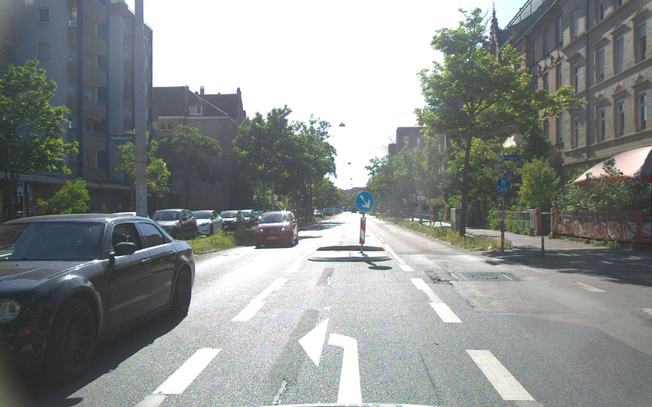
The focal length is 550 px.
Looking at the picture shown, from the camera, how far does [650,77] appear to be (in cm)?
2851

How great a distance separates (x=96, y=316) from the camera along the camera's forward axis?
17.4ft

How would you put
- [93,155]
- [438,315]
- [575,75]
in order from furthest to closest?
[93,155] → [575,75] → [438,315]

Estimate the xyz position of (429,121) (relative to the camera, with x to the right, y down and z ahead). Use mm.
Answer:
(4202, -3232, 23582)

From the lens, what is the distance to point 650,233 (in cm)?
1837

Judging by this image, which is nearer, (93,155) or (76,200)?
(76,200)

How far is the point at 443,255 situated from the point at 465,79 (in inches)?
344

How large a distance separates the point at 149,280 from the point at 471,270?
8.23 meters

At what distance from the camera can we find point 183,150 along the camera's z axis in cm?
6053

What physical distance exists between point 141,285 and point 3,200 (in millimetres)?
36672

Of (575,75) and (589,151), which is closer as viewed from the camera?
(589,151)

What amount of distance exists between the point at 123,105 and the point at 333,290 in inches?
2049

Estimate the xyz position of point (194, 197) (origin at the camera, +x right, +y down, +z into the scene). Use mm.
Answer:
(-18144, -387, 72800)

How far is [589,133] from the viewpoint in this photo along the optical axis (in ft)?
118

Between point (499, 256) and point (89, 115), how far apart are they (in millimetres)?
39832

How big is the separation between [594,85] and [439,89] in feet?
54.7

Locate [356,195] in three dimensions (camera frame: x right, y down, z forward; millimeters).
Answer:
(748, -139, 16426)

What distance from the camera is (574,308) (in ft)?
26.8

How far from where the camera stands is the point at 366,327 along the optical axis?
275 inches

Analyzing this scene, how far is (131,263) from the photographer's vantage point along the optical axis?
623 centimetres

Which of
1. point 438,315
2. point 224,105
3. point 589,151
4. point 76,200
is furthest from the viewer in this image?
point 224,105

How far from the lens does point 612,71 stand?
32.8 m
